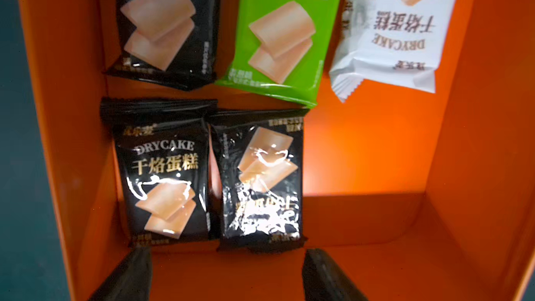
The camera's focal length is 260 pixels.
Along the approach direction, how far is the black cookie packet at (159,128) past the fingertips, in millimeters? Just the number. 43
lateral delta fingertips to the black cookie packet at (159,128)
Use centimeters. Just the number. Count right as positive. -3.2
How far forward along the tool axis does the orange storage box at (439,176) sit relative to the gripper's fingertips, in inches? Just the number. 2.1
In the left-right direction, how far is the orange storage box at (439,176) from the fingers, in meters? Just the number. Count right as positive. +0.118
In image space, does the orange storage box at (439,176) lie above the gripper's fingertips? yes
